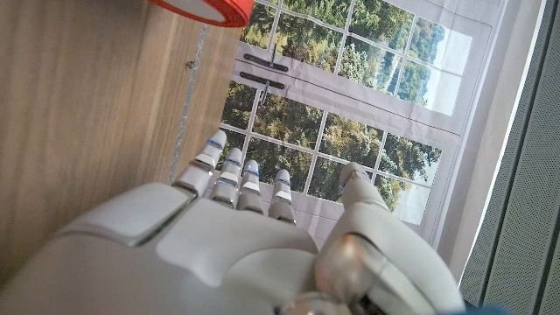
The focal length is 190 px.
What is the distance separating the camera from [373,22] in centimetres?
57.1

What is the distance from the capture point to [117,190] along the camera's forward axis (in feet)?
0.56

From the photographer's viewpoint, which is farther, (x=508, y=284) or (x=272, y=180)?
(x=508, y=284)

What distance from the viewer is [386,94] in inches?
23.12

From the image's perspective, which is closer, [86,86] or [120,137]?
[86,86]

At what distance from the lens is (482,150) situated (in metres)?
0.64

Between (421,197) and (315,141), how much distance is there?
38.8 centimetres

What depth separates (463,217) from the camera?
644mm

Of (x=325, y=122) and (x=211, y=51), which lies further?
(x=325, y=122)

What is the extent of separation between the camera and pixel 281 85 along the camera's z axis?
54.6cm

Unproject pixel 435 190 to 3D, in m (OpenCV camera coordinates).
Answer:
(0.490, 0.078, 0.628)

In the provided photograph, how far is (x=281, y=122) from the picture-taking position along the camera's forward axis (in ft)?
1.81

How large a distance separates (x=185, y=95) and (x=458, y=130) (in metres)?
0.78

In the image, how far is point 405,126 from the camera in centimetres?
60.1

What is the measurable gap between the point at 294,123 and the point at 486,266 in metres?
1.44

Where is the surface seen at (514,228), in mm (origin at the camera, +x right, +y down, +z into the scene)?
(1267, 329, 1070)

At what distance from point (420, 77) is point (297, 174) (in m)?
0.47

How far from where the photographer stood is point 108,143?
14.7 centimetres

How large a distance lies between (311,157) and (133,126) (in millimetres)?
451

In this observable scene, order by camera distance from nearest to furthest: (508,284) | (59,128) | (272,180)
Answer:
(59,128) → (272,180) → (508,284)

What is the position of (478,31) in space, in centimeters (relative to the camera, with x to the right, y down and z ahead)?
(60.8, -38.2, 60.7)

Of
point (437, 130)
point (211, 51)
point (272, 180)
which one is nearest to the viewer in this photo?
point (211, 51)

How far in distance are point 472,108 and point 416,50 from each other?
25.8 centimetres
